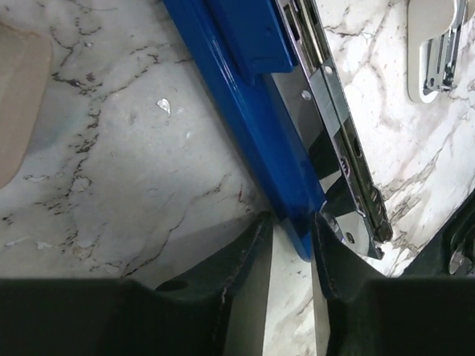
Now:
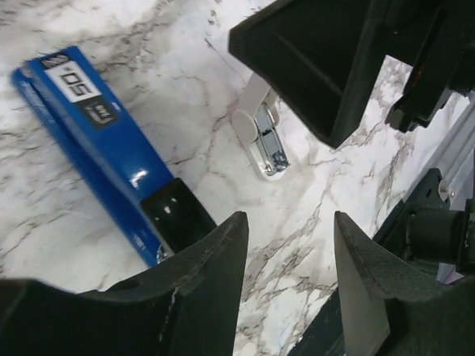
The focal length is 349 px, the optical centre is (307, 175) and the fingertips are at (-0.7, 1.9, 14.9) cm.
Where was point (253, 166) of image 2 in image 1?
[408, 76]
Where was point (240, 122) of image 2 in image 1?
[427, 5]
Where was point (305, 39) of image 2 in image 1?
out of view
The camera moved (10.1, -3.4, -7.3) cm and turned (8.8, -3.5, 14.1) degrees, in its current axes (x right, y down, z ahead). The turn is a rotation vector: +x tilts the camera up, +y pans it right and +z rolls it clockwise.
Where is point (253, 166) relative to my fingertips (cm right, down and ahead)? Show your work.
Match in image 1: (408, 76)
Lens distortion: small
Without the rotation = (408, 76) rotated by (-8.8, 3.5, -14.1) degrees = (407, 107)
Disparity in x = 407 - 253 = 154 px
Pixels from centre = 407 - 307 = 100 px
Depth = (focal length · move right - pixels from centre · move ahead) / disparity = (349 · 10.1 - 100 · (-7.3)) / 154 = (3524.9 - (-730)) / 154 = 4254.9 / 154 = 27.6 cm
Right of the camera = (x - centre x) · depth / focal length = (253 - 307) · 27.6 / 349 = -4.3 cm
Down from the camera = (y - centre y) · depth / focal length = (166 - 175) · 27.6 / 349 = -0.7 cm
Offset = (right, down, depth) - fingertips = (-4.3, -0.7, 27.6) - (-0.7, 1.9, 14.9) = (-3.6, -2.6, 12.7) cm
Is that point where the fingertips would close? no
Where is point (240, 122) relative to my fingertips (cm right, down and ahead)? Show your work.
Match in image 1: (427, 5)
Lens distortion: small
Without the rotation = (427, 5) rotated by (-8.8, 3.5, -14.1) degrees = (405, 39)
Disparity in x = 405 - 240 = 165 px
Pixels from centre = 405 - 307 = 98 px
Depth = (focal length · move right - pixels from centre · move ahead) / disparity = (349 · 10.1 - 98 · (-7.3)) / 165 = (3524.9 - (-715.4)) / 165 = 4240.3 / 165 = 25.7 cm
Right of the camera = (x - centre x) · depth / focal length = (240 - 307) · 25.7 / 349 = -4.9 cm
Down from the camera = (y - centre y) · depth / focal length = (122 - 175) · 25.7 / 349 = -3.9 cm
Offset = (right, down, depth) - fingertips = (-4.9, -3.9, 25.7) - (-0.7, 1.9, 14.9) = (-4.2, -5.8, 10.8) cm
Is that point where the fingertips would close? no
